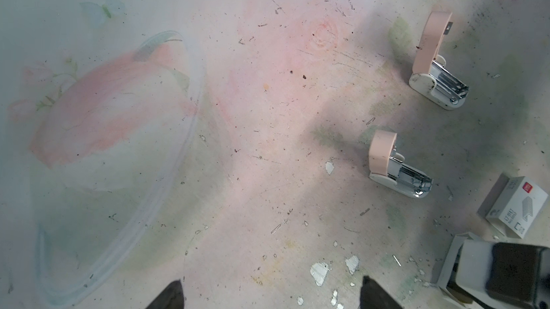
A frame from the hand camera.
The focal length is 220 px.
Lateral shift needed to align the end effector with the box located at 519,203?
Right: 26.1 cm.
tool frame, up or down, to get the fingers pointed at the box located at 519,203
Down.
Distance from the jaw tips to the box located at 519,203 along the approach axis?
Approximately 12.5 cm.
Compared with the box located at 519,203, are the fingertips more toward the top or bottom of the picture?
Bottom.
